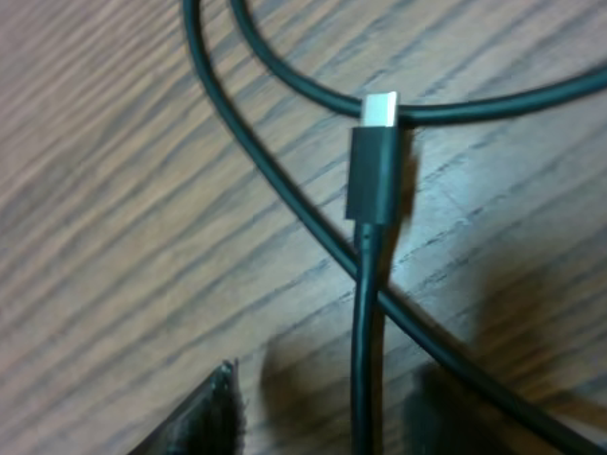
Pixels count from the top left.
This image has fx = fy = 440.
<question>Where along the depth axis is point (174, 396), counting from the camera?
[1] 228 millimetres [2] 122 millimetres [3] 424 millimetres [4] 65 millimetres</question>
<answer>2</answer>
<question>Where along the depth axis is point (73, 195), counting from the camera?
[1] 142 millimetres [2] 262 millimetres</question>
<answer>1</answer>
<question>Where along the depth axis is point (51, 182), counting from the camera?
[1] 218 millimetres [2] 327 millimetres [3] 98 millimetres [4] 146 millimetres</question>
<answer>4</answer>
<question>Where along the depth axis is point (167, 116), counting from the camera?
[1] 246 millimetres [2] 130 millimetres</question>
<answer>2</answer>
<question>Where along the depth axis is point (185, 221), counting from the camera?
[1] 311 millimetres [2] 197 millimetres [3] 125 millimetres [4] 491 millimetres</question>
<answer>3</answer>
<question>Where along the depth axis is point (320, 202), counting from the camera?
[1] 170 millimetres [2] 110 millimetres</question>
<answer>2</answer>
